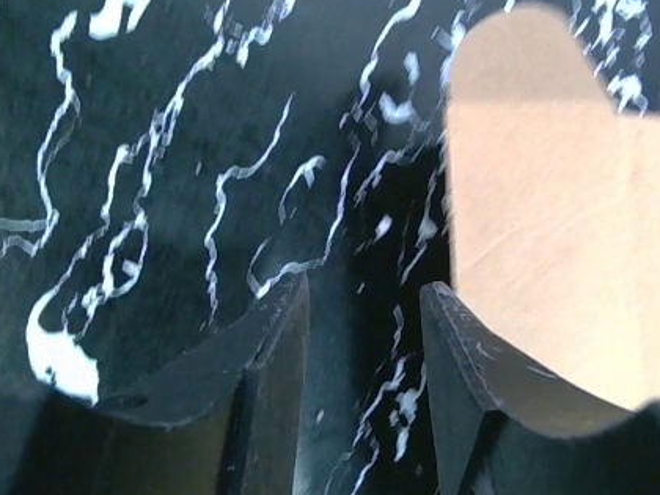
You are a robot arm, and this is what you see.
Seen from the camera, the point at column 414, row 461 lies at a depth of 24.7 centimeters.
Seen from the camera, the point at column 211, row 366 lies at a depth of 9.1 centimeters.
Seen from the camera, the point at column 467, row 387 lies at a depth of 8.5 centimeters.
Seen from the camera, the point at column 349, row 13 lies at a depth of 23.8 centimeters.
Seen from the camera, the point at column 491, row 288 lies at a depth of 18.7 centimeters.
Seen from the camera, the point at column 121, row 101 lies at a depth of 20.0 centimeters.
